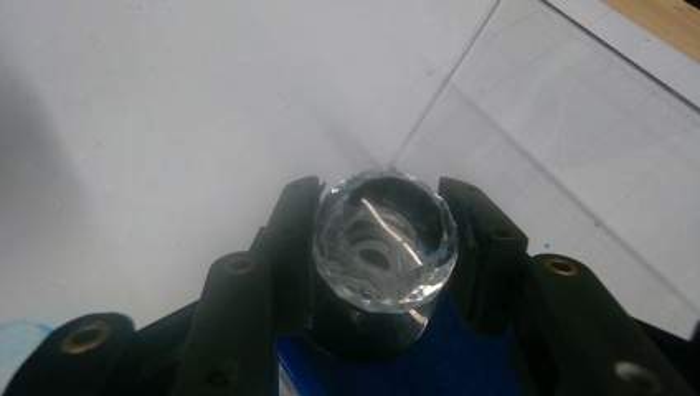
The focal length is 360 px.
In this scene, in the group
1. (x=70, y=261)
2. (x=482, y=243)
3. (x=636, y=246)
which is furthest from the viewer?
(x=636, y=246)

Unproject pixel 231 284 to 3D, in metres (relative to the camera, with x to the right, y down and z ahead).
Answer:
(-0.021, 0.016, 0.065)

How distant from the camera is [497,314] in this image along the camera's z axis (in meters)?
0.08

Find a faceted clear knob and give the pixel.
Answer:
(383, 248)

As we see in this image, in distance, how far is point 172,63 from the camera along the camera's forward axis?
203 mm

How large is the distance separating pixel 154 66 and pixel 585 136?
245mm

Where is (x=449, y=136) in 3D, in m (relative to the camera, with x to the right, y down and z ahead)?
(0.054, -0.033, 0.193)

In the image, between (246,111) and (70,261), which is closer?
(70,261)

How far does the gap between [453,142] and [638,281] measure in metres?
0.11

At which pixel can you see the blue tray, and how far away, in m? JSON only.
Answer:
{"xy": [461, 353], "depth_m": 0.131}

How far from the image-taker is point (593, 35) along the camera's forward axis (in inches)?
9.39

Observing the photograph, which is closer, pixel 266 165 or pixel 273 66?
pixel 266 165

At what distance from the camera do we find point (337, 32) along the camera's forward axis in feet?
0.73

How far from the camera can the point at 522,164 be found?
188 millimetres

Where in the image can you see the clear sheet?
[570,131]

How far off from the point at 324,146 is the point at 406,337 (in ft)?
0.38

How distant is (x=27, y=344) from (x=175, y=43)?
16.5 cm

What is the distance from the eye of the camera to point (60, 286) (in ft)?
0.48

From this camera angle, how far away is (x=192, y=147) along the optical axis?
179mm

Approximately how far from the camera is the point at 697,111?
0.21 m
